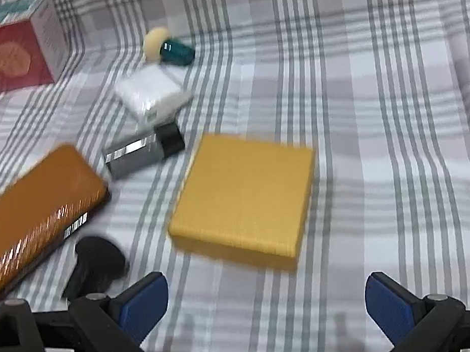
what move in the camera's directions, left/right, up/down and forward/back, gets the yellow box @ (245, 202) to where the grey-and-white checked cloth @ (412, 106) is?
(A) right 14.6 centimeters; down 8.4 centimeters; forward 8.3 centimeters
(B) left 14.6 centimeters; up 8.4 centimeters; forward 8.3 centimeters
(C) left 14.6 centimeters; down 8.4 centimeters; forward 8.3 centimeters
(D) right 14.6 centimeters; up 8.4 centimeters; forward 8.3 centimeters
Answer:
(D)
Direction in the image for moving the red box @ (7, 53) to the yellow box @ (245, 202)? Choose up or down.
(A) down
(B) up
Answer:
(A)
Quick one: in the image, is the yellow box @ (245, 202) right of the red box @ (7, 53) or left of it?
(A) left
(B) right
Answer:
(B)
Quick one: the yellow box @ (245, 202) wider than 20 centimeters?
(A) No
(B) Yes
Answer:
(A)
